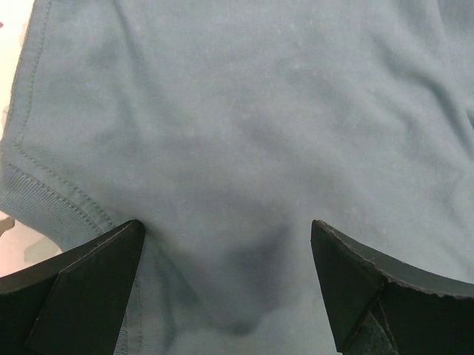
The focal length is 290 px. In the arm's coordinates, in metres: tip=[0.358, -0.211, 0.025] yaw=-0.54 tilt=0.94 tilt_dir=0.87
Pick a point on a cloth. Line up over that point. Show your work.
Cloth: pixel (224, 123)
Where the gripper would land: (222, 225)
Error right in the image ≈ 0.001 m
Error up in the image ≈ 0.058 m
Image right, in the arm's axes = (cos(yaw), sin(yaw)) = (cos(-0.54), sin(-0.54)) = (0.858, -0.514)
Image up, in the arm's axes = (-sin(yaw), cos(yaw)) = (0.514, 0.858)
Move = error right * image right + error up * image up = 0.001 * (0.858, -0.514) + 0.058 * (0.514, 0.858) = (0.031, 0.049) m
Goal = tip + move = (0.358, -0.211) + (0.031, 0.049) = (0.389, -0.162) m
Distance to move = sqrt(0.031^2 + 0.049^2) = 0.058 m
Already lined up (within 0.02 m)? 0.058 >= 0.02, so no
